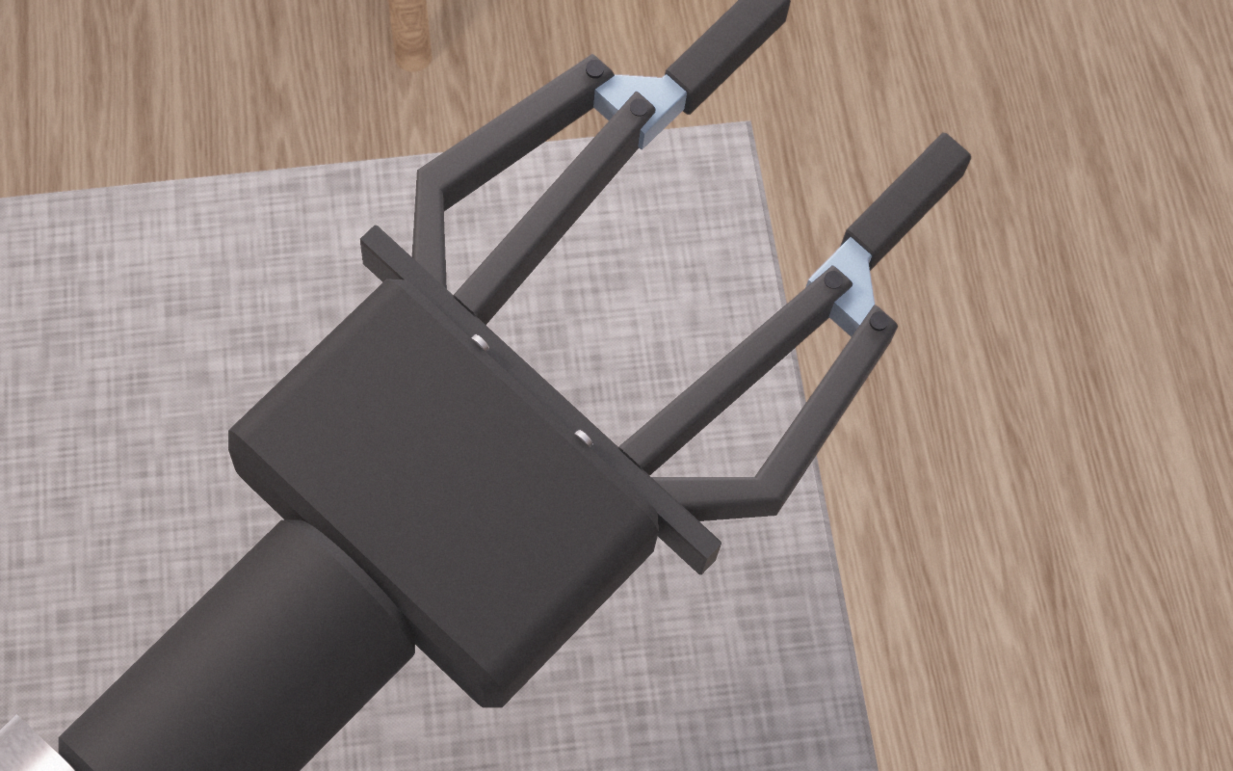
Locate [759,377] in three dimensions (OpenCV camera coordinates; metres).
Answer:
(0.035, -0.002, 0.653)

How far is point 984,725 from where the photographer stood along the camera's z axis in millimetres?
1715

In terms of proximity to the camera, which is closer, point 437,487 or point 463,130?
point 437,487

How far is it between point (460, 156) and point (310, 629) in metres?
0.126

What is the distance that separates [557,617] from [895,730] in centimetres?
113.0

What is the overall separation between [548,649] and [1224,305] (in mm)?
1355

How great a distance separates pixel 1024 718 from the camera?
171.7 centimetres

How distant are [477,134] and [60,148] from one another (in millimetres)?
1380

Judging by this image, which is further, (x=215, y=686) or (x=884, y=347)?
(x=884, y=347)

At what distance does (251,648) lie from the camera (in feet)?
1.967

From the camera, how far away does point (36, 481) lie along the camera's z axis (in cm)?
76.9

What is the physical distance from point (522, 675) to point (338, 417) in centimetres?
7.4

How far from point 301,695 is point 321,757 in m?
0.123

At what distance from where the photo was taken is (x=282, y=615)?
60.2cm

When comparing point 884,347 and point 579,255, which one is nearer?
point 884,347

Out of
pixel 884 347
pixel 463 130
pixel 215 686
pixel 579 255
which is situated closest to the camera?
pixel 215 686

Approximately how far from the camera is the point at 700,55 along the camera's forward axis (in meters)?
0.665

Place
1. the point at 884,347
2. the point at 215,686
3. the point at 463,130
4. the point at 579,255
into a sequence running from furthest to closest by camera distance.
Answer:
the point at 463,130
the point at 579,255
the point at 884,347
the point at 215,686

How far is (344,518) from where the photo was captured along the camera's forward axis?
61.6 cm

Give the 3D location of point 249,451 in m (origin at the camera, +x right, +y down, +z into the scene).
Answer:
(-0.086, 0.015, 0.621)

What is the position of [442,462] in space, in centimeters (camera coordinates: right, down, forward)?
(-4.1, 1.8, 62.1)

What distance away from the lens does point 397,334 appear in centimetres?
63.0

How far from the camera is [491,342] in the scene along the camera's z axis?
0.638 metres
